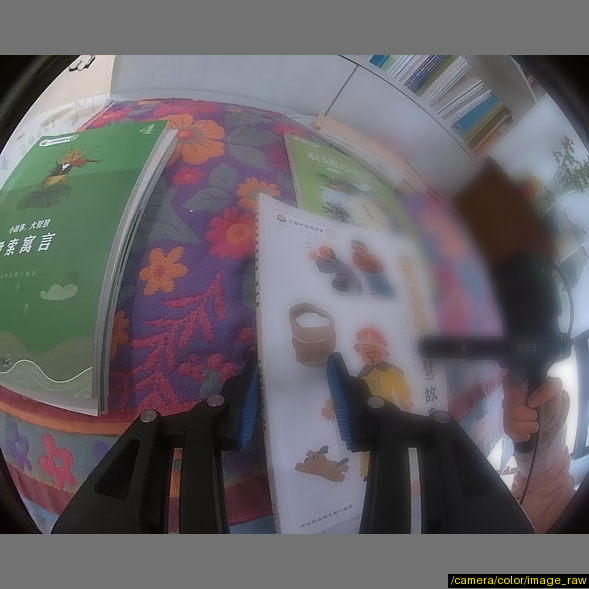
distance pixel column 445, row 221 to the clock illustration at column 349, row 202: 12.4 in
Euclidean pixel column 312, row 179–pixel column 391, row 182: 6.1 in
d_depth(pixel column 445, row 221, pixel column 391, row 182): 3.7 in
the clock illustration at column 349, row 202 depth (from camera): 8.5 in
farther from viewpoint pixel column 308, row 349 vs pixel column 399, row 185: pixel column 399, row 185
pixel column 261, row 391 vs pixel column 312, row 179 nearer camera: pixel column 261, row 391
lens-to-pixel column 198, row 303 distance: 4.5 in
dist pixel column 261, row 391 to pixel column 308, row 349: 1.4 in
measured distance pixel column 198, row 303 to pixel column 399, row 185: 13.5 in
